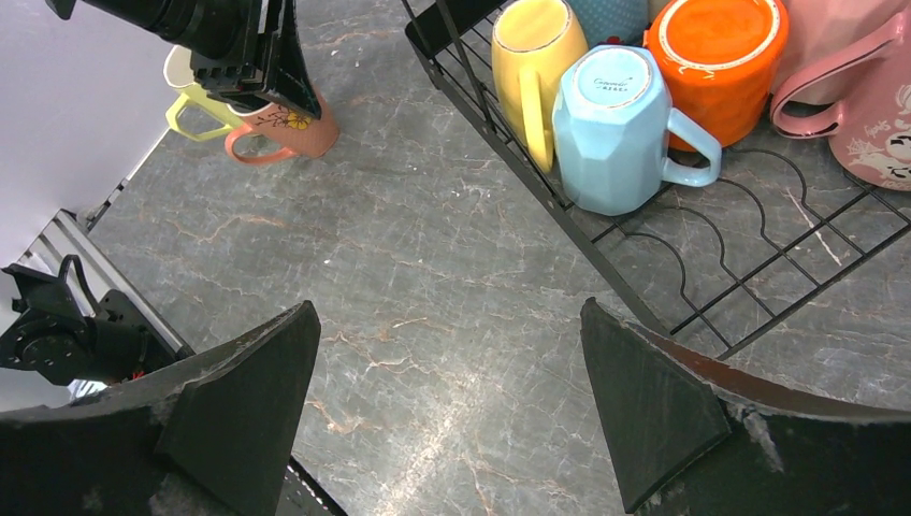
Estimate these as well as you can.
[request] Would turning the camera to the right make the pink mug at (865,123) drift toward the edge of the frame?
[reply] no
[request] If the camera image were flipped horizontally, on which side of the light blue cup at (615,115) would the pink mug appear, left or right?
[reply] left
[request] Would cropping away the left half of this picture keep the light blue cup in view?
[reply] yes
